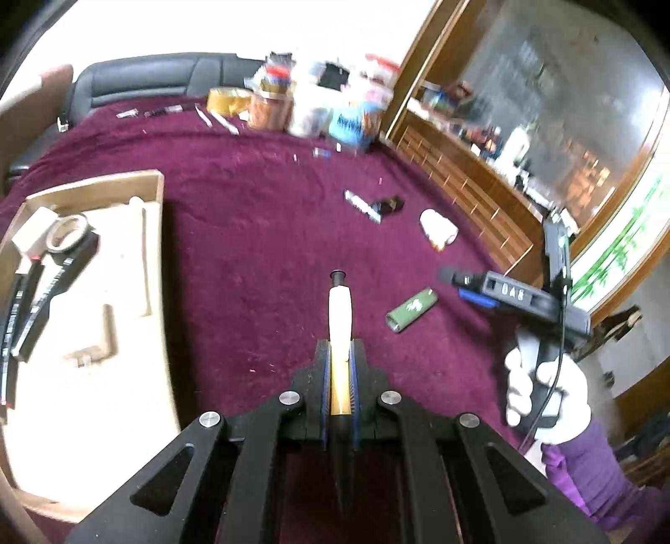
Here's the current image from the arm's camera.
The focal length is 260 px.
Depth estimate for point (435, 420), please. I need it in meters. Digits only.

0.067

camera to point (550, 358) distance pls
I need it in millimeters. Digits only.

160

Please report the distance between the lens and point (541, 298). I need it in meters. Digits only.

0.159

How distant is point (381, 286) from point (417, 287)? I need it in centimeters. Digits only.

5.3

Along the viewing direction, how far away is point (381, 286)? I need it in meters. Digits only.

0.273

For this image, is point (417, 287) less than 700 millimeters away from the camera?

yes

